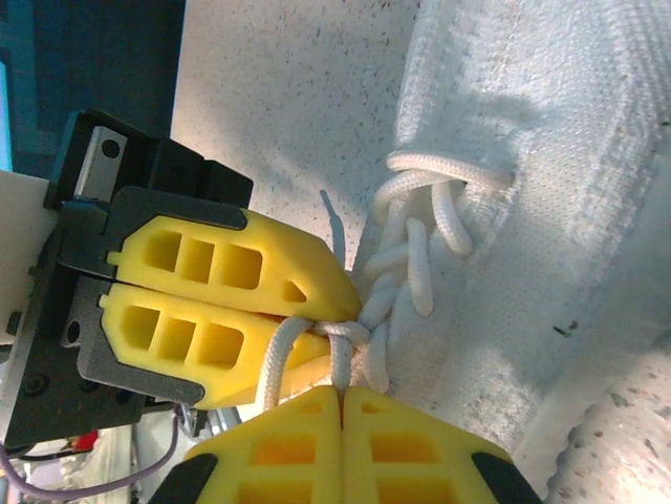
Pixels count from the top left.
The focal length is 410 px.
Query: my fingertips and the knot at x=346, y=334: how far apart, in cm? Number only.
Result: 1.7
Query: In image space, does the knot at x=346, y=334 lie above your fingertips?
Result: yes
